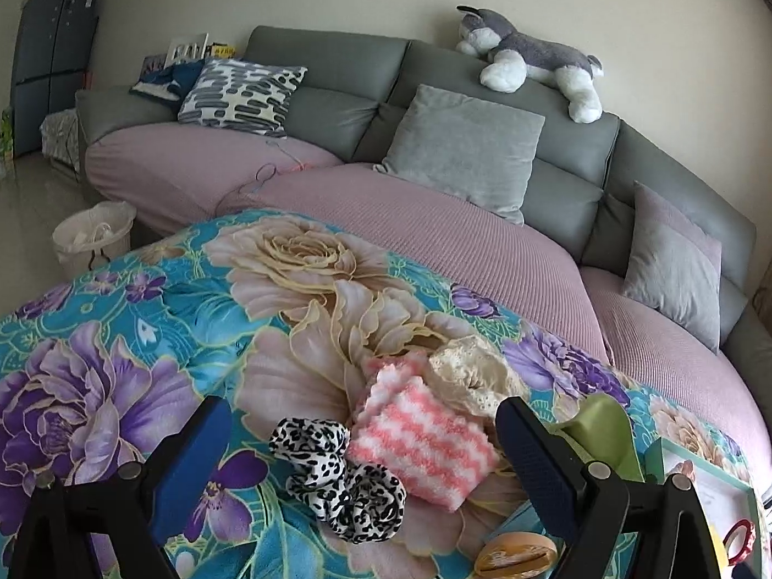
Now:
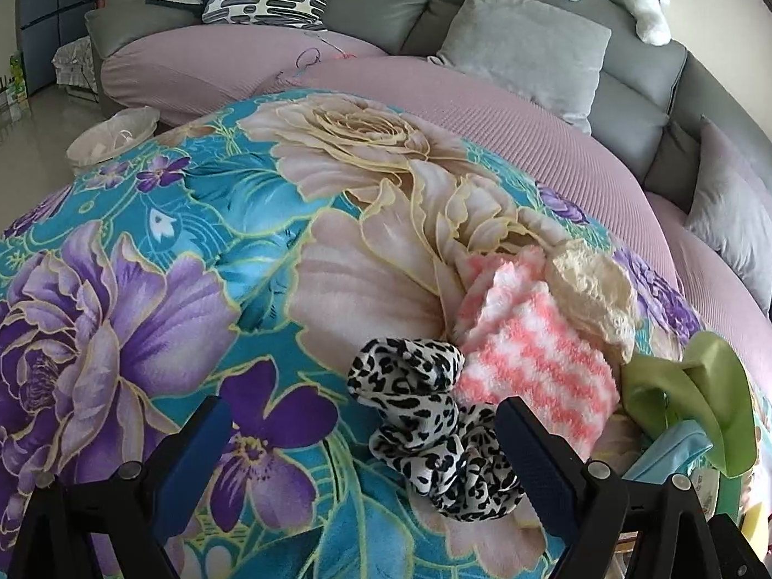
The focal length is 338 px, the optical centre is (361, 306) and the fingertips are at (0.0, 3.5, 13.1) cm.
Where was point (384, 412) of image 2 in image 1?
[291, 462]
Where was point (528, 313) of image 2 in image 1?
[403, 399]
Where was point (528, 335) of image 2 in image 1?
[404, 415]
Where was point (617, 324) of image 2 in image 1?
[480, 401]
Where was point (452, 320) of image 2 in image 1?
[354, 408]
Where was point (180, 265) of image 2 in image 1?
[160, 364]
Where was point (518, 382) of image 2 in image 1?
[400, 449]
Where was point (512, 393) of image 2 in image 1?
[395, 456]
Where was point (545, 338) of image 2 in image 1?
[421, 417]
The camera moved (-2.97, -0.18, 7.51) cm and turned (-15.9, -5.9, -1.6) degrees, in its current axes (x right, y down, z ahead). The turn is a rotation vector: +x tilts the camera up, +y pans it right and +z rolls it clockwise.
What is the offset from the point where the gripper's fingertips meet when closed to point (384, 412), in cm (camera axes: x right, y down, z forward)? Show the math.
In image 1: (291, 462)
Lens distortion: too large to triangulate
Depth ~ 11.3 cm
Right of the camera ~ 0.8 cm
Down from the camera ~ 3.7 cm
Offset = (right, down, depth) - fingertips = (0.8, 3.7, 11.3) - (0.0, 3.5, 13.1) = (0.8, 0.2, -1.8) cm
Between the fingers? yes
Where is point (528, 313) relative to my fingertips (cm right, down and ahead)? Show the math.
In image 1: (403, 399)
Lens distortion: too large to triangulate
Depth ~ 14.7 cm
Right of the camera ~ 8.0 cm
Down from the camera ~ 0.3 cm
Offset = (right, down, depth) - fingertips = (8.0, 0.3, 14.7) - (0.0, 3.5, 13.1) = (8.0, -3.2, 1.6) cm
Between the fingers? no
